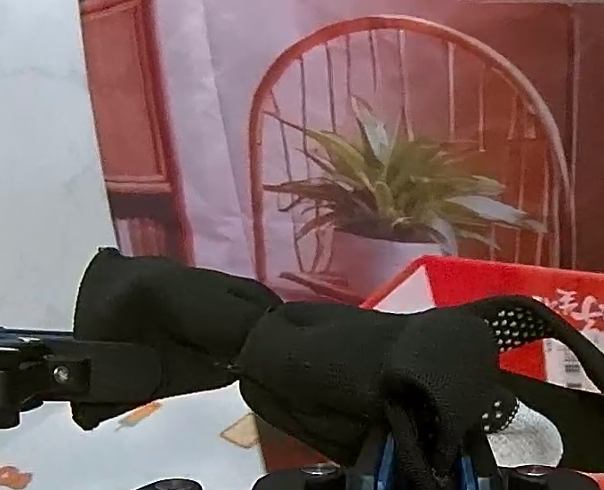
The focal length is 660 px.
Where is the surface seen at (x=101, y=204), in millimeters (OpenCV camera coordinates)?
(-388, -79, 1245)

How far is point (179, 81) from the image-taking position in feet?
2.970

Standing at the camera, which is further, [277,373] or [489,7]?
[489,7]

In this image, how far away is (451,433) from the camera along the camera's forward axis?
11.3 centimetres

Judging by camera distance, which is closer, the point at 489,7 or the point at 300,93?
the point at 489,7

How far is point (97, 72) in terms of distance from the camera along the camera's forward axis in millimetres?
1006

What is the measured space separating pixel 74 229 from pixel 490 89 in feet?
2.873

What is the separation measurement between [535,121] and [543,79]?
44mm

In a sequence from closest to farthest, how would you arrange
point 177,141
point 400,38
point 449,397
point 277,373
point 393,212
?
point 449,397 < point 277,373 < point 400,38 < point 393,212 < point 177,141

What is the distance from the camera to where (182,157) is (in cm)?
95.1

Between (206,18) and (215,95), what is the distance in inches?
4.11

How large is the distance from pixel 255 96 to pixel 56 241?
0.604 meters

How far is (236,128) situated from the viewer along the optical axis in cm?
87.0

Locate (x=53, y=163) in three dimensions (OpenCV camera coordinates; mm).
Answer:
(-474, -156, 1199)

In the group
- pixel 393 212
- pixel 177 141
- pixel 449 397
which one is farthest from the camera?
pixel 177 141

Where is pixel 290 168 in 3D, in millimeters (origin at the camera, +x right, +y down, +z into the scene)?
(-16, -96, 840)

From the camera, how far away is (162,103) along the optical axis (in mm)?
939

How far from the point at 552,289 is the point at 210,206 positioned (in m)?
0.579

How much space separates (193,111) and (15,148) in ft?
1.529

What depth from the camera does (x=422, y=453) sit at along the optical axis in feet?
0.374

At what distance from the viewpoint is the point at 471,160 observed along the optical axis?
2.262 ft

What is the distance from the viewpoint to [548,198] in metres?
0.650

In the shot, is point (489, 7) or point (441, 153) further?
point (441, 153)
